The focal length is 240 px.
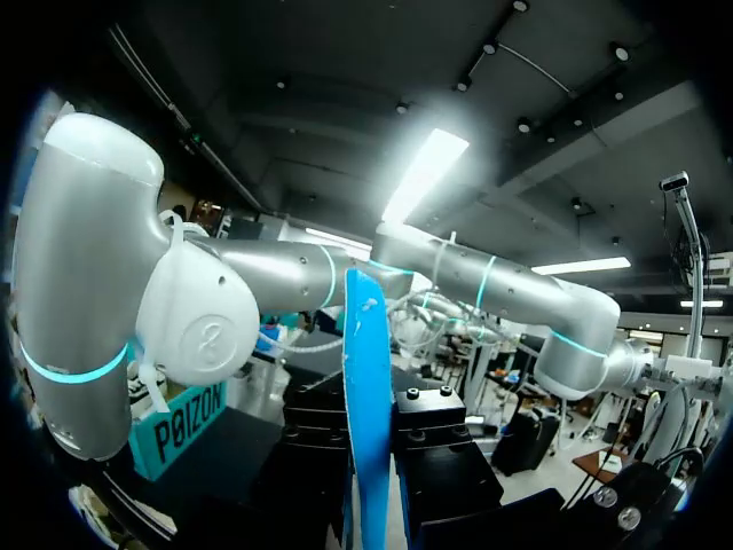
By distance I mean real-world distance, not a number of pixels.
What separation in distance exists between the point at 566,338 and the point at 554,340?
2.2cm

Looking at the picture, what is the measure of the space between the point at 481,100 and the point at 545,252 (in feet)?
9.705

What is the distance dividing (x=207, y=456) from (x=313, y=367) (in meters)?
0.987

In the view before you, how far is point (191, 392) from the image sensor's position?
1.270 ft

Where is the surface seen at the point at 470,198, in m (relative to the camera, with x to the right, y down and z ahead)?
(1.141, -0.964, 2.567)

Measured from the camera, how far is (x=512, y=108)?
132.2 cm

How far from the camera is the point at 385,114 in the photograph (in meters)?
1.901

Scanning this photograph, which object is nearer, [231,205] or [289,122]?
[289,122]

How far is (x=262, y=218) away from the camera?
418.3 cm

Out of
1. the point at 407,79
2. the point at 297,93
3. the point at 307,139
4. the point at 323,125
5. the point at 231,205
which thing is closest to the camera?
the point at 407,79

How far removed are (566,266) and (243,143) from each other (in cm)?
508.2

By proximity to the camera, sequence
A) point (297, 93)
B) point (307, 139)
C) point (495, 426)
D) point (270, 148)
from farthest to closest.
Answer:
point (270, 148)
point (307, 139)
point (297, 93)
point (495, 426)

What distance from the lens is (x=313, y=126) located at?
2.271 meters

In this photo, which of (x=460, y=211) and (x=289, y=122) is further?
(x=460, y=211)

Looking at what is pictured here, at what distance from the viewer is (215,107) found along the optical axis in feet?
5.901

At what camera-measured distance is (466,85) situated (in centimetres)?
125.9

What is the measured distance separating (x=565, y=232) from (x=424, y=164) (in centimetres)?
213.5

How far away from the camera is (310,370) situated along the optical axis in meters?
1.251

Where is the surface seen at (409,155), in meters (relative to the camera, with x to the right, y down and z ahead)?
(0.404, -1.388, 2.401)

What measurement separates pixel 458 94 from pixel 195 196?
459.6 centimetres

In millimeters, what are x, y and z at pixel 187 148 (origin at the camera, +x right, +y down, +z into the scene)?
(-2768, -1978, 2394)

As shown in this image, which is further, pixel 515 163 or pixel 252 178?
pixel 252 178

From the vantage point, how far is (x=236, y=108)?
201.7cm
